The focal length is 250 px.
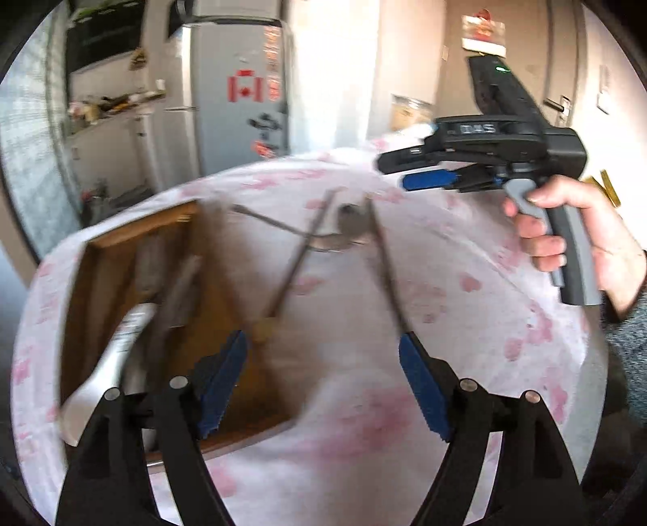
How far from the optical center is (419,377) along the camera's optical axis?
0.281 ft

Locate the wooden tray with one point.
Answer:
(93, 283)

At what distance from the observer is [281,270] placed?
0.765ft

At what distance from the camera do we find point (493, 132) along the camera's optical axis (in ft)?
0.361

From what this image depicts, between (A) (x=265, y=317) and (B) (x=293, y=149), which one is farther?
(B) (x=293, y=149)

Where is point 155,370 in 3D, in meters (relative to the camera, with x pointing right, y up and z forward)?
(-0.115, -0.071, 0.133)

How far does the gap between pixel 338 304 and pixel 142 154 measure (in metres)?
2.080

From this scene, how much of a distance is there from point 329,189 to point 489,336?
0.294 metres

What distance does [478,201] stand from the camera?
31.6 cm

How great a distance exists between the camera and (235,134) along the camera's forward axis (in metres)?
0.771

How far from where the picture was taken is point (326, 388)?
15.4cm

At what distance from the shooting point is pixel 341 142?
86.3cm

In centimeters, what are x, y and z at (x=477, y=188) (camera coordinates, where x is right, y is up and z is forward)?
(16.1, 8.1, 21.0)

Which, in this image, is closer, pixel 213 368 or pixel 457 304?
pixel 213 368

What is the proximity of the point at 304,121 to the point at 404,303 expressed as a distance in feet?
3.013

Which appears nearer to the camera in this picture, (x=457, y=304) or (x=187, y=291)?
(x=187, y=291)

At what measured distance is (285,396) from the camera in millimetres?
147

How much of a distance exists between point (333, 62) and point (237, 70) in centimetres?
33.0
